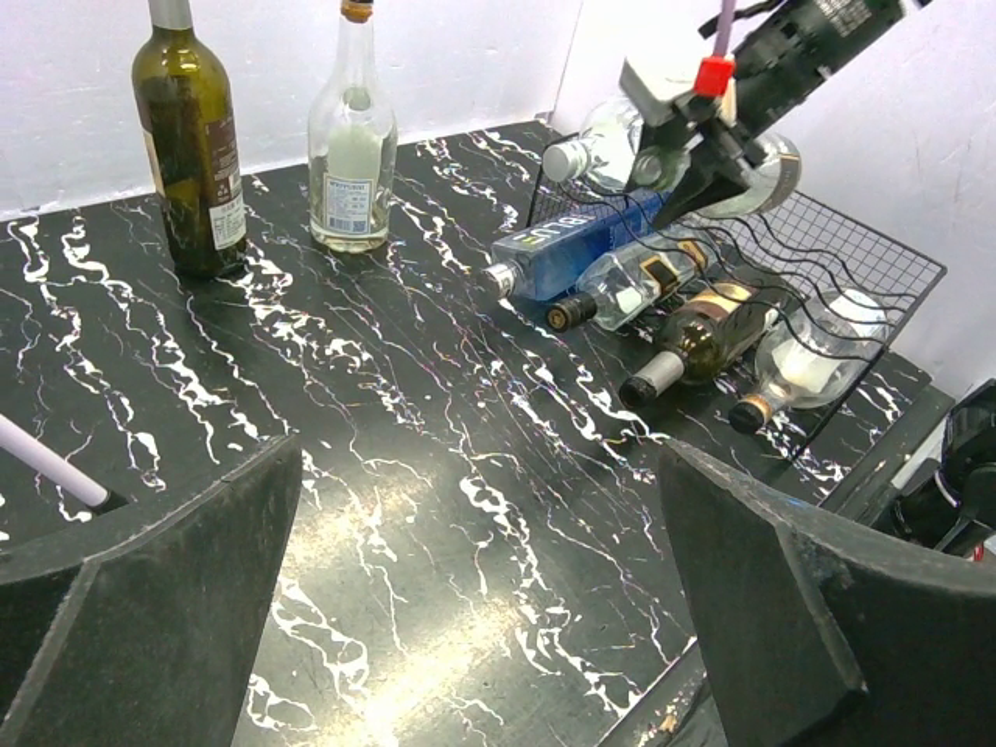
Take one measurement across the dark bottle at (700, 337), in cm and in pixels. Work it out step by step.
Physical size ~ 7.1 cm
Opposite edges: (678, 310), (725, 368)
Apparent size = sqrt((725 - 678)**2 + (368 - 310)**2) = 75 px
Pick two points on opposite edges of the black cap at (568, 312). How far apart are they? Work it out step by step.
Physical size ~ 5.1 cm
Opposite edges: (548, 321), (596, 302)
Apparent size = sqrt((596 - 548)**2 + (321 - 302)**2) = 52 px
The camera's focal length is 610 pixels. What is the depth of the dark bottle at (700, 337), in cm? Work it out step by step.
Depth = focal length * physical size / apparent size = 610 * 7.1 / 75 = 57.7 cm
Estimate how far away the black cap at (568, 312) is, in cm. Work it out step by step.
Depth = focal length * physical size / apparent size = 610 * 5.1 / 52 = 59.8 cm
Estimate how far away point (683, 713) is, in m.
0.41
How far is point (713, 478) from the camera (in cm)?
11.6
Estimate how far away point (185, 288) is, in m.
0.59
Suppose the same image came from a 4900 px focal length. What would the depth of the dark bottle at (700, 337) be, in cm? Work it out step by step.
Depth = focal length * physical size / apparent size = 4900 * 7.1 / 75 = 463.9 cm
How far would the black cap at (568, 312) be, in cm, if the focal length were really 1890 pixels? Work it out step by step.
Depth = focal length * physical size / apparent size = 1890 * 5.1 / 52 = 185.4 cm
